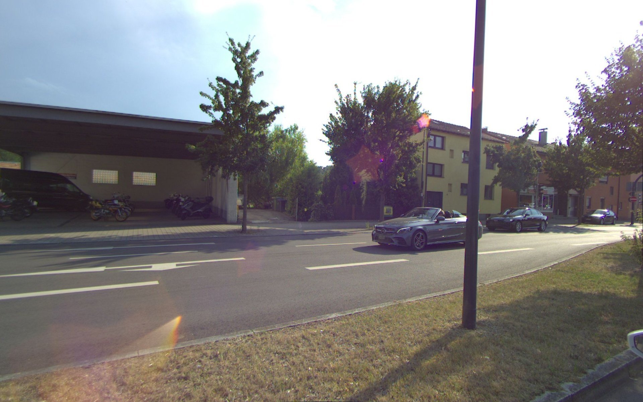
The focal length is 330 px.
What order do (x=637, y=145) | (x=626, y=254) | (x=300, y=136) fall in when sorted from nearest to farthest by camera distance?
(x=637, y=145) → (x=626, y=254) → (x=300, y=136)

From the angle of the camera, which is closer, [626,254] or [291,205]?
[626,254]

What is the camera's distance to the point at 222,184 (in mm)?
21895

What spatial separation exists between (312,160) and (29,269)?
21431 mm

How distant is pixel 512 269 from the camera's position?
24.3ft

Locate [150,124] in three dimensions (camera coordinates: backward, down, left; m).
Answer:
(-16.15, -3.71, 8.49)

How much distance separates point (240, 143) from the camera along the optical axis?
1459 centimetres

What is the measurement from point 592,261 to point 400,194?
17700mm

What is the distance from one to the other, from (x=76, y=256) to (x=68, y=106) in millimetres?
9697

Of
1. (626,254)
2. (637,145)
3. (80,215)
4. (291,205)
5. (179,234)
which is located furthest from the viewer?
(291,205)

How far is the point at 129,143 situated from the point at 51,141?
6178mm

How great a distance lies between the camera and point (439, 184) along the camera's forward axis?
2739cm

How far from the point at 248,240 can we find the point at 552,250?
10.1 metres

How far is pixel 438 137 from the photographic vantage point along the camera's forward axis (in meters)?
27.8

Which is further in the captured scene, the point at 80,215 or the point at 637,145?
the point at 80,215

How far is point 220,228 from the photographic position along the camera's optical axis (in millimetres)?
14927

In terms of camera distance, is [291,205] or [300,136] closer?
[291,205]

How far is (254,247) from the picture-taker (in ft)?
32.8

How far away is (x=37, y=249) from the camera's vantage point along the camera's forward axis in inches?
356

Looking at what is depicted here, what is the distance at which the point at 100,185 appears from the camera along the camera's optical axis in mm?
31473

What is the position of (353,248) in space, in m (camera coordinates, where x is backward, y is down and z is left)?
(-10.18, 1.34, -0.90)

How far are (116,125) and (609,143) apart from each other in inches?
846

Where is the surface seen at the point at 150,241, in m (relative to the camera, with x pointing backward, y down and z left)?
(-11.04, 1.22, 5.82)
